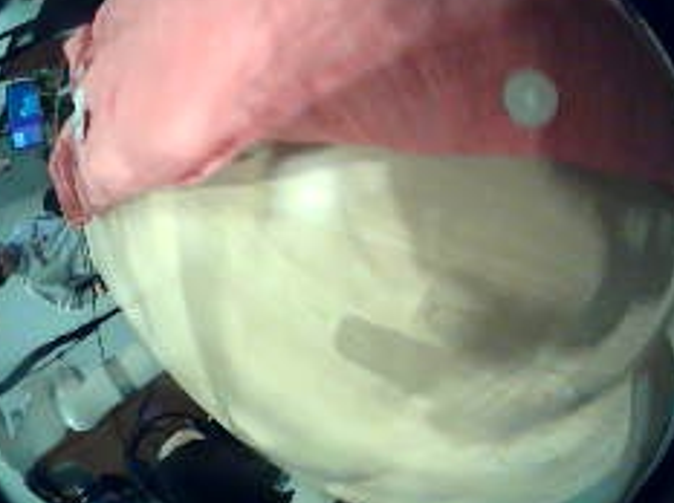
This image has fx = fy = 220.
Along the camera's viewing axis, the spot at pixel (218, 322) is 5.2 inches out.
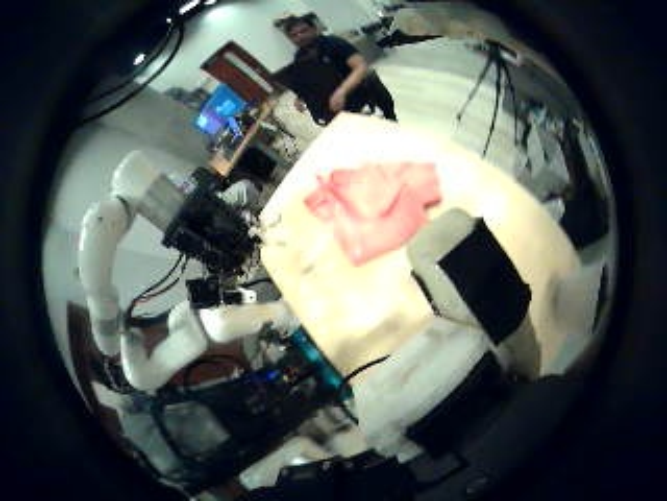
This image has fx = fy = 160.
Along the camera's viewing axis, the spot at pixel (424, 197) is 13.9 inches out.
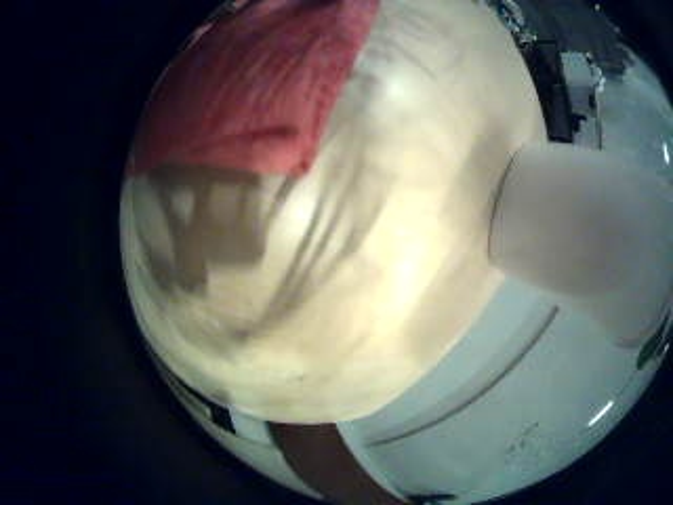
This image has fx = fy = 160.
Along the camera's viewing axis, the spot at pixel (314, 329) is 3.2 inches out.
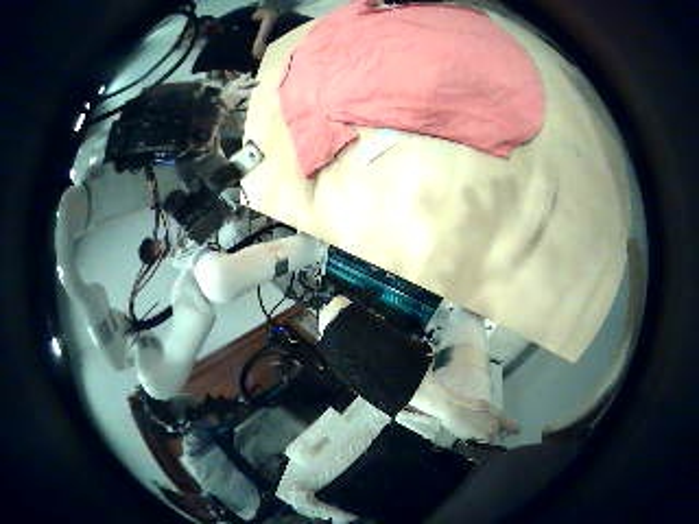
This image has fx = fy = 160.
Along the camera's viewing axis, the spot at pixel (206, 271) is 10.6 inches out.
